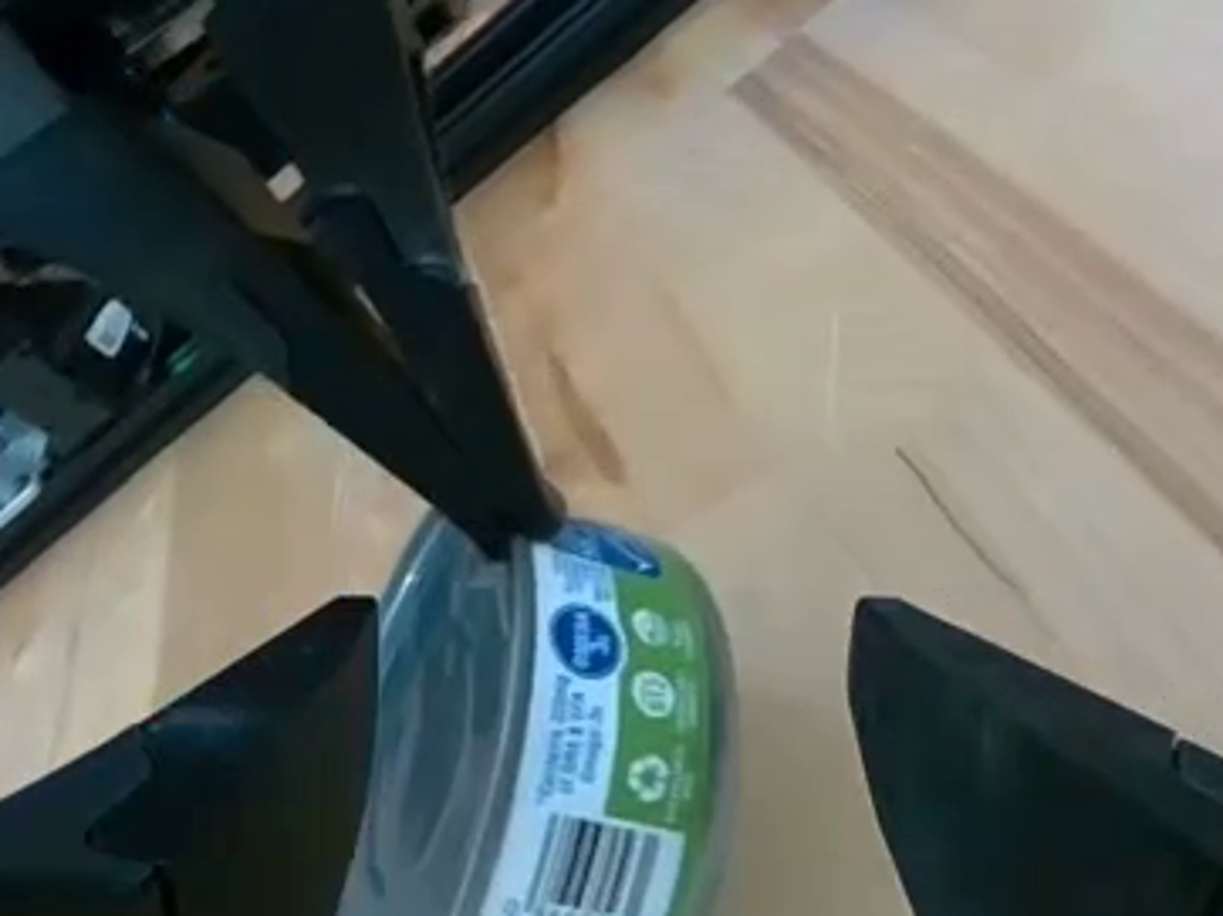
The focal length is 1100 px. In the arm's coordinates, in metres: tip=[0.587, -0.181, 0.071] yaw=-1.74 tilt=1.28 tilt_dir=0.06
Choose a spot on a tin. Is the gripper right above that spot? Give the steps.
Tin: pixel (569, 765)
Going straight down, the gripper lands at: (931, 913)
Gap right in the image ≈ -0.021 m
Gap up in the image ≈ 0.004 m
Image right, in the arm's axes = (cos(yaw), sin(yaw)) = (cos(-1.74), sin(-1.74)) = (-0.168, -0.986)
Image up, in the arm's axes = (-sin(yaw), cos(yaw)) = (0.986, -0.168)
Move = gap right * image right + gap up * image up = -0.021 * (-0.168, -0.986) + 0.004 * (0.986, -0.168) = (0.007, 0.020) m
Target = tip + move = (0.587, -0.181) + (0.007, 0.020) = (0.594, -0.161) m
Length of the move = sqrt(0.007^2 + 0.020^2) = 0.021 m
Lined up (within 0.02 m)? 0.021 >= 0.02, so no
